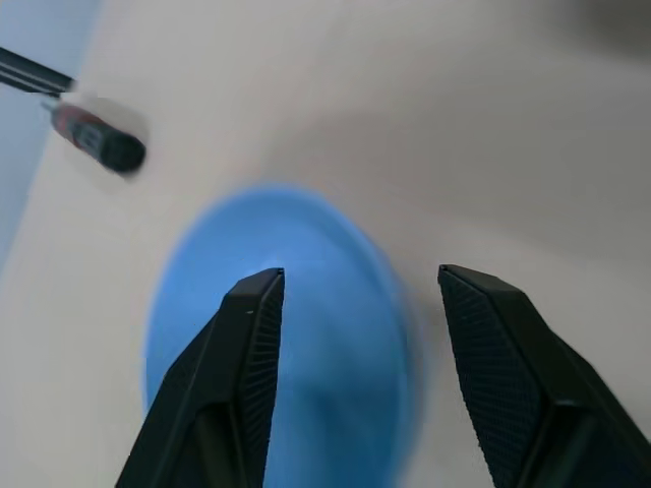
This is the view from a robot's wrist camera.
Tell me if pixel (271,301) is farther away than pixel (77,137). -> no
Quick one: depth of pixel (181,363), in meters? -> 0.067m
Give the depth of pixel (492,474) relative to the camera. Report lengths in meters. -> 0.074m
please estimate depth for pixel (256,341)
Report lengths in meters. -> 0.071m
For this image, determine the depth of pixel (520,345). Report lengths in meters. -> 0.066m
I need to know if pixel (257,309) is closer than 0.2m to the camera. -> yes
